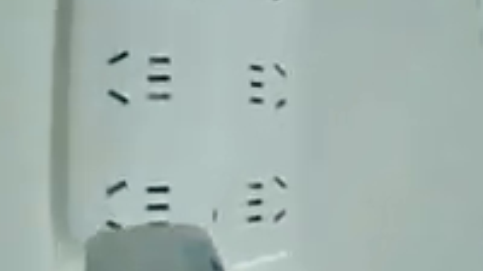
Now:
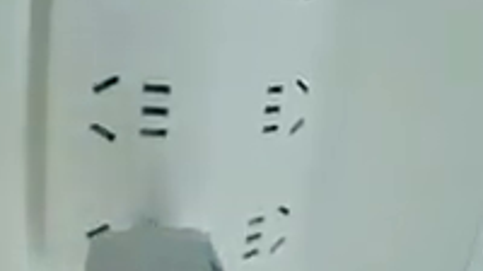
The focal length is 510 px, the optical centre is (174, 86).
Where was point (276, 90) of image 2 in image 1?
[257, 68]
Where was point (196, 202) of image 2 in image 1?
[201, 162]
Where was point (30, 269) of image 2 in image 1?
[53, 254]
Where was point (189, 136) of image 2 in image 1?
[189, 103]
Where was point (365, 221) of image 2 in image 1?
[364, 223]
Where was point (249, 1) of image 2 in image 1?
out of view
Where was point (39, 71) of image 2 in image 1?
[63, 68]
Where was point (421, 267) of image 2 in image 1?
out of view
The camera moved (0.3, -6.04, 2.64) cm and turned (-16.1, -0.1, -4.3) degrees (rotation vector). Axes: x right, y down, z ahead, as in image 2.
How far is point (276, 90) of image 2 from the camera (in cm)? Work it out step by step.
Same point in image 1: (257, 68)
Lens distortion: small
Corrected for the turn = (257, 68) rotated by (16.1, 0.1, 4.3) degrees = (269, -74)
Parallax in y = -74 - 90 = -164 px
Pixels from centre = -74 - 86 = -160 px
Depth = (focal length * move down - pixels from centre * move ahead) / parallax = (510 * (-6.04) - (-160) * 2.64) / (-164) = (-3080.4 - (-422.4)) / (-164) = -2658 / (-164) = 16.2 cm
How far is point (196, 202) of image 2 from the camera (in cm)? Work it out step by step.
Same point in image 1: (201, 162)
Lens distortion: small
Corrected for the turn = (201, 162) rotated by (16.1, 0.1, 4.3) degrees = (201, 20)
Parallax in y = 20 - 202 = -182 px
Pixels from centre = 20 - 86 = -66 px
Depth = (focal length * move down - pixels from centre * move ahead) / parallax = (510 * (-6.04) - (-66) * 2.64) / (-182) = (-3080.4 - (-174.24)) / (-182) = -2906.16 / (-182) = 16.0 cm
